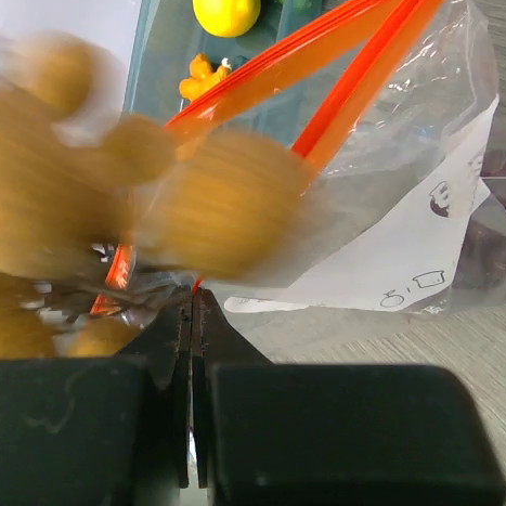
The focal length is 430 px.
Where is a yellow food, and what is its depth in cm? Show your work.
Location: (225, 10)
Edges: (194, 11), (259, 11)
Size in the image = 259 - 194 = 65 px
Actual size: about 6.9 cm
Distance = focal length * actual size / size in the image = 430 * 6.9 / 65 = 45.6 cm
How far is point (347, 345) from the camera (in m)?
0.365
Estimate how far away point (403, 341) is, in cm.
32.7
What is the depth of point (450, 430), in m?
0.031
